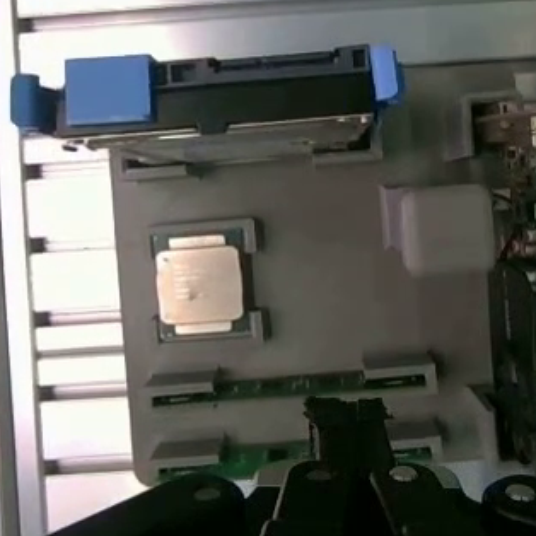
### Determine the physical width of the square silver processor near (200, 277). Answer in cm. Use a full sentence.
The span of the square silver processor near (200, 277) from edge to edge is 4.2 centimeters.

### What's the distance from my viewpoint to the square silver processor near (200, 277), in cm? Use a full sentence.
The distance from the camera to the square silver processor near (200, 277) is 34.0 centimeters.

